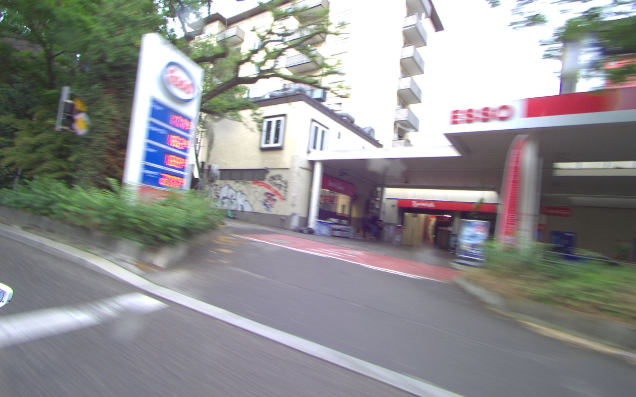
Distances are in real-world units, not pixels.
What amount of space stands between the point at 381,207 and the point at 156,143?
2068 cm

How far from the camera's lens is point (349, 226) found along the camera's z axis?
23464mm

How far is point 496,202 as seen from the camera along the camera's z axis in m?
23.7

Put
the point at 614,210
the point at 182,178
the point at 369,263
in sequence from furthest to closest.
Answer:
the point at 614,210 > the point at 369,263 > the point at 182,178

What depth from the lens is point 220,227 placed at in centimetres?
1120

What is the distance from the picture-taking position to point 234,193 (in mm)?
21033

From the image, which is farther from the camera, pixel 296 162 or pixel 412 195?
pixel 412 195

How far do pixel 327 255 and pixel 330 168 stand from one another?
38.6ft

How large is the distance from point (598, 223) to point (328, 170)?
17.2 meters

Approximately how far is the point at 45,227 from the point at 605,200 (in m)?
27.4

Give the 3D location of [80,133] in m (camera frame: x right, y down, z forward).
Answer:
(-5.70, -1.71, 7.79)

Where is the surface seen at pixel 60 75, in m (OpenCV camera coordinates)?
(-6.72, -3.29, 8.50)

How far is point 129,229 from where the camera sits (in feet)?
20.0

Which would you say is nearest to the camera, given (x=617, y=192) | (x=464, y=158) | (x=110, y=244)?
(x=110, y=244)

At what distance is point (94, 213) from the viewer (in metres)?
6.75

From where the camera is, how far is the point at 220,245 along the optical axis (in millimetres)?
9105

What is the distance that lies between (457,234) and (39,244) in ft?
79.4

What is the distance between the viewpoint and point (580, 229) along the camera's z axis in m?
20.9

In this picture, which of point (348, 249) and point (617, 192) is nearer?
point (348, 249)

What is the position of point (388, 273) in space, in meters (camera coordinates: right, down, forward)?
(1.78, 1.63, 8.40)

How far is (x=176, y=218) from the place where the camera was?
6.22 m

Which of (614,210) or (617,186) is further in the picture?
(614,210)

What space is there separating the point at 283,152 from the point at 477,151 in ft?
33.3
